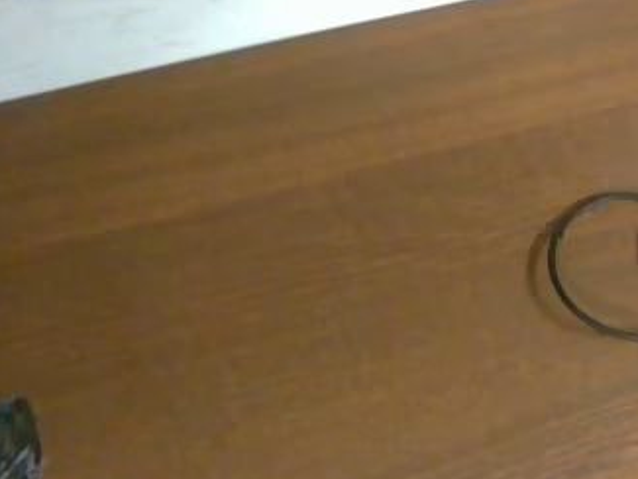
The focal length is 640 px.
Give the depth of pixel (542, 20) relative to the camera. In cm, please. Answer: 58.5 cm
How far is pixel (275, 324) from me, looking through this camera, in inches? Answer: 19.5 in
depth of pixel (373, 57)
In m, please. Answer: 0.578 m
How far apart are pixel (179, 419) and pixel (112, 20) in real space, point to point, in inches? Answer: 12.6 in
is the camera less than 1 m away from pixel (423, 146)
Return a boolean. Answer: true
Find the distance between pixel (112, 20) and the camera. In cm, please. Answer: 52.1 cm
